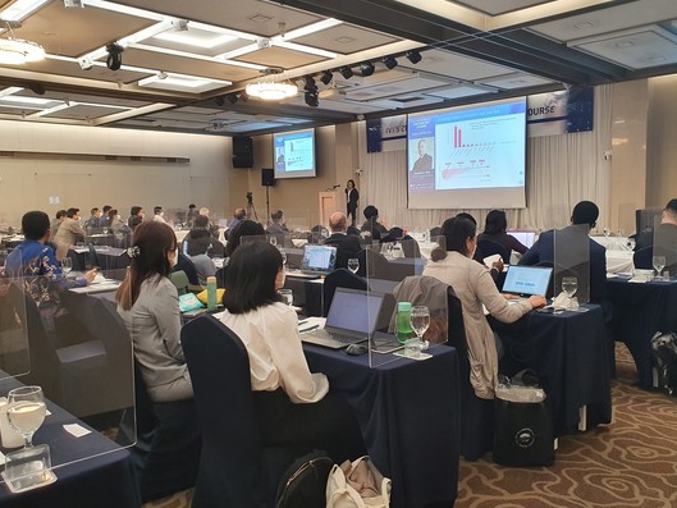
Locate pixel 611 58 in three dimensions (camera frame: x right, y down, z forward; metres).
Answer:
(3.75, -2.69, 7.82)

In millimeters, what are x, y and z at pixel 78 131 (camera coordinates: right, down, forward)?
(-6136, -2906, 13762)

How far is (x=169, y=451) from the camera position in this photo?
9.47ft

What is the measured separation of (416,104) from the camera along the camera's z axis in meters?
11.3

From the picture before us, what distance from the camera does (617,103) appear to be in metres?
8.88

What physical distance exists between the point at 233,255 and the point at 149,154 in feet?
44.2

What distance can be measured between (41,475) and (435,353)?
1.54 m

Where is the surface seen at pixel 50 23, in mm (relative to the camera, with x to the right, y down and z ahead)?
(-3078, -2465, 6220)

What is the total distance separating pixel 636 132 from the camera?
872cm

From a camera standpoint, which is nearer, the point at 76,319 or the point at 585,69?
the point at 76,319

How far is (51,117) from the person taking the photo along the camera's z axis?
41.7 ft

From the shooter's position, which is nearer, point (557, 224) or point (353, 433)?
point (353, 433)

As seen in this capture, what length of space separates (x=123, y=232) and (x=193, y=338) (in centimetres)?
814

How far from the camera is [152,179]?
14.9 meters

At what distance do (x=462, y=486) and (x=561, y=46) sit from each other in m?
6.15

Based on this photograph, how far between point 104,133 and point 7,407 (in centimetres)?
1377

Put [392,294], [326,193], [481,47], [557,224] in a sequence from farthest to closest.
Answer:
[326,193], [557,224], [481,47], [392,294]

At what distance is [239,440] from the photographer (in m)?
2.25

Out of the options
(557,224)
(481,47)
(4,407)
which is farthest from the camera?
(557,224)

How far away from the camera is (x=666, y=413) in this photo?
12.8 ft

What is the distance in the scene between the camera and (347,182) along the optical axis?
13.2 m

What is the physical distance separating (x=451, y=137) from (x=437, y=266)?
327 inches

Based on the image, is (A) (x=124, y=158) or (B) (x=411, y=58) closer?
(B) (x=411, y=58)
